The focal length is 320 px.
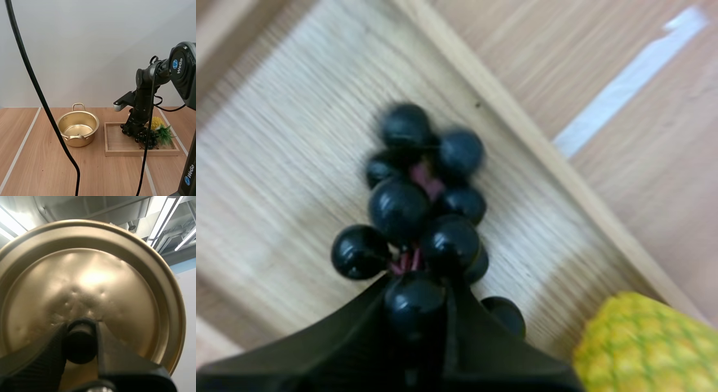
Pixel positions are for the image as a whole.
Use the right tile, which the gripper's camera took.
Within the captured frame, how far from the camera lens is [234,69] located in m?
0.13

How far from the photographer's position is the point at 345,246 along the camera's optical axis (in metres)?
0.11

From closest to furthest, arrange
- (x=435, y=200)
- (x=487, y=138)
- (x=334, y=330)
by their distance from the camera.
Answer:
(x=334, y=330), (x=435, y=200), (x=487, y=138)

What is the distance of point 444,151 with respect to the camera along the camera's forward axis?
114 mm

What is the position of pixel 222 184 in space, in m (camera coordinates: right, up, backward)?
(-0.101, 0.006, -0.134)

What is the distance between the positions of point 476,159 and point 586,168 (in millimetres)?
65

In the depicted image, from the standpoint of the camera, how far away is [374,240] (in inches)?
4.27

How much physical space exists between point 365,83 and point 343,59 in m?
0.01

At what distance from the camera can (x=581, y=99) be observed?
0.14 meters

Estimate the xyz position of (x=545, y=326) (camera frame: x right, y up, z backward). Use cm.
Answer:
(4.3, -6.3, -15.7)

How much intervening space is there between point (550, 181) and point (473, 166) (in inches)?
1.71

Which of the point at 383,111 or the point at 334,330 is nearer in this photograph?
the point at 334,330

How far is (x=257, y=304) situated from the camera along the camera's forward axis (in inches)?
5.70

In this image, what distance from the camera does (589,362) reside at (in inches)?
5.20

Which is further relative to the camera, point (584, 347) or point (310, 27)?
point (584, 347)

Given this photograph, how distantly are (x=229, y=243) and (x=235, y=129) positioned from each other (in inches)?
1.99

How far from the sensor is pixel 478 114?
13.4 centimetres

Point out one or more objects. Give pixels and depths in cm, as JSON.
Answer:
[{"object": "tray floor", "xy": [285, 162], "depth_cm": 13.4}, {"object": "grapes", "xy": [420, 219], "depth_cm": 10.5}, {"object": "pineapple", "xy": [640, 347], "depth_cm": 11.8}]
